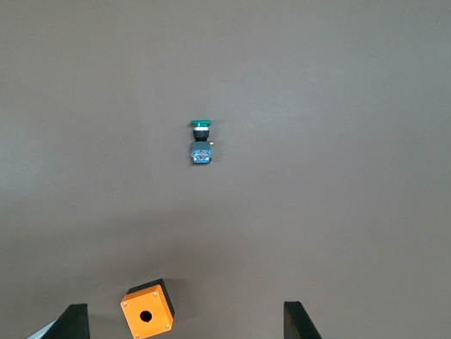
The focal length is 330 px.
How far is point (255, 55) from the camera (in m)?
0.607
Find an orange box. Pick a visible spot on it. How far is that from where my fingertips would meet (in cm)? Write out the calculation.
Where the fingertips would meet: at (186, 308), depth ~ 16.4 cm
Orange box: at (147, 305), depth ~ 59.6 cm
Forward = object depth - fingertip depth = 59.6 - 16.4 = 43.2 cm
Right of the fingertips ~ -10.0 cm
Down from the fingertips ~ 15.3 cm
Straight-line distance = sqrt(forward**2 + right**2 + down**2) = sqrt(43.2**2 + (-10.0)**2 + 15.3**2) = 46.9 cm
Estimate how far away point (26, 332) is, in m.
0.672
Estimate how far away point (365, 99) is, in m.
0.612
